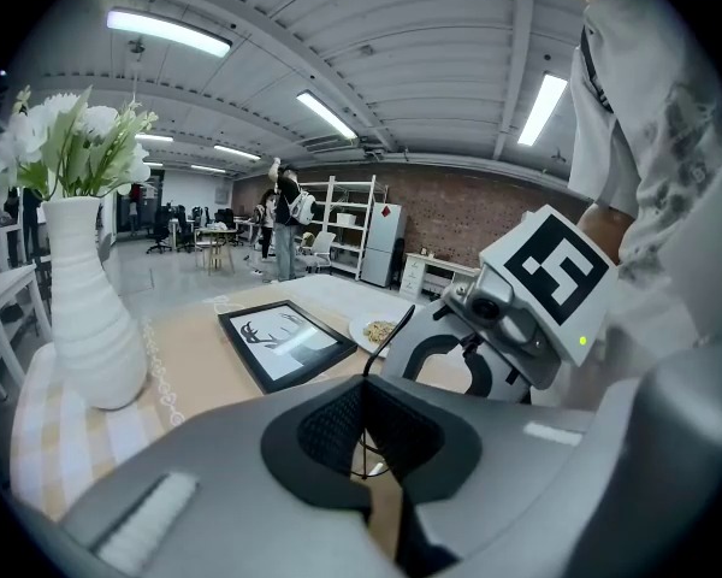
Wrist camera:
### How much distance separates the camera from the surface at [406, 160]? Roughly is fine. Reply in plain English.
Looks like 3.1 m.

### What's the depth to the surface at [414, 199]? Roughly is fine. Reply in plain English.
3.4 m, roughly.

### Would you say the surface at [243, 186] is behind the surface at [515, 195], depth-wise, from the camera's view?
Yes

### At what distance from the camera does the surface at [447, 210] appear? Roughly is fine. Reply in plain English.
Roughly 3.1 m from the viewpoint.

